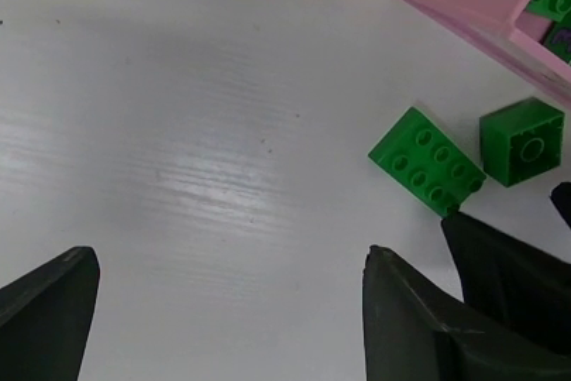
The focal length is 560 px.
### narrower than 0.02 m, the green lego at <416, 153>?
No.

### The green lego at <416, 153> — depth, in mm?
267

